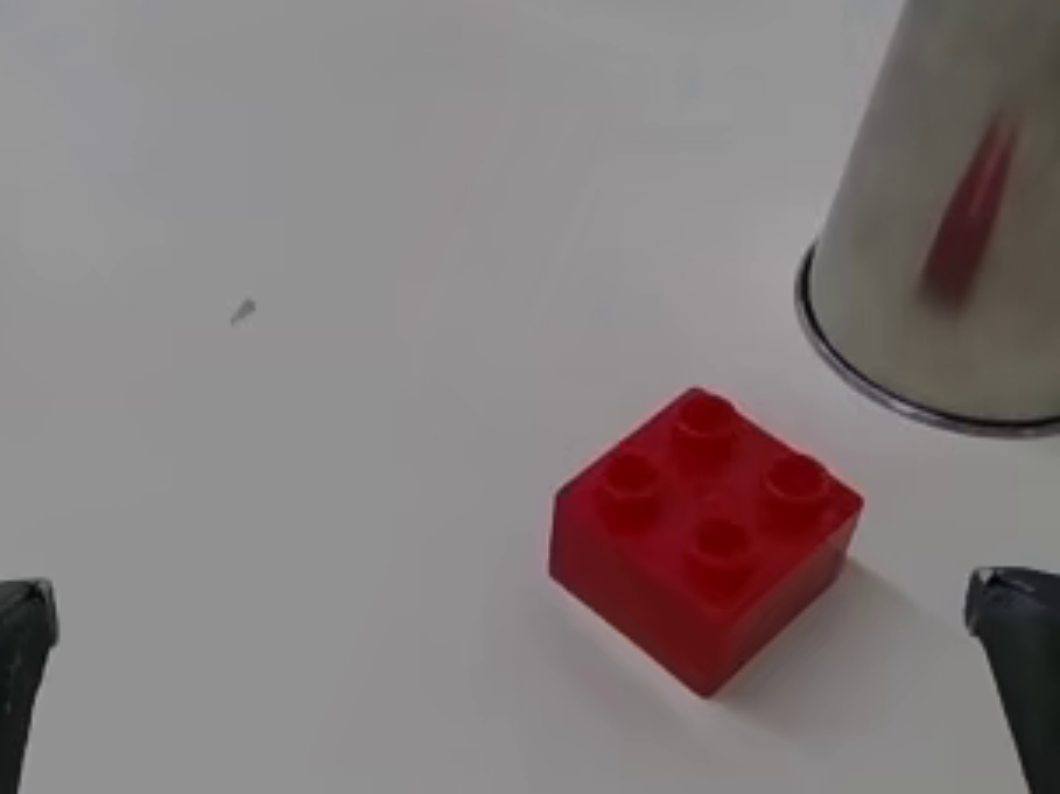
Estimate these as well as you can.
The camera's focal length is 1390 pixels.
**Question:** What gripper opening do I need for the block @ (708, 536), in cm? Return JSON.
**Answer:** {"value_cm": 4}

